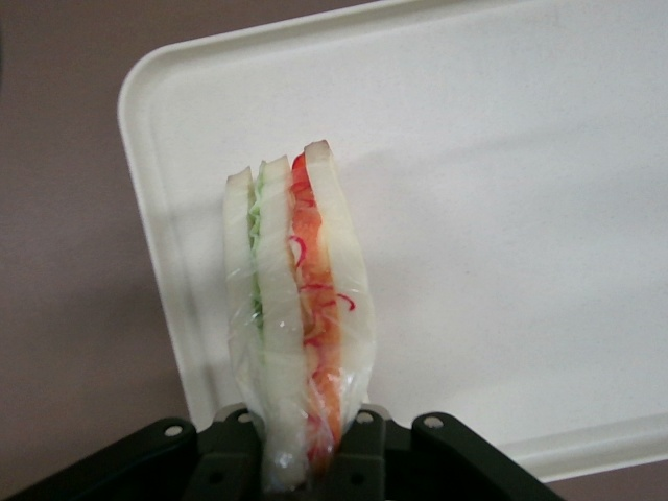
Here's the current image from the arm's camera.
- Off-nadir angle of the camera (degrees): 4
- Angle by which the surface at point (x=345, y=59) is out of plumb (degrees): 90
